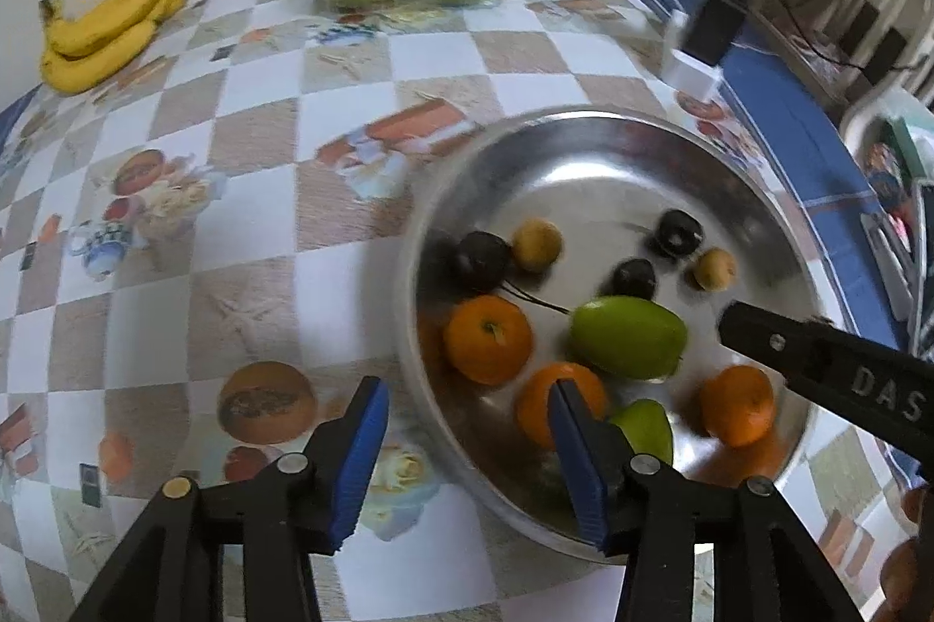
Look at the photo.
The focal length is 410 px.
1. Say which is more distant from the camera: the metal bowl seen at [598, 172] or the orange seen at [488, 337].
Looking at the metal bowl seen at [598, 172] and the orange seen at [488, 337], the one further back is the metal bowl.
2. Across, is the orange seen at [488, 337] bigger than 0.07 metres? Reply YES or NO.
NO
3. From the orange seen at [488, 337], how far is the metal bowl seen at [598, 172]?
Measured in 3D, the distance from the orange seen at [488, 337] to the metal bowl seen at [598, 172] is 130 millimetres.
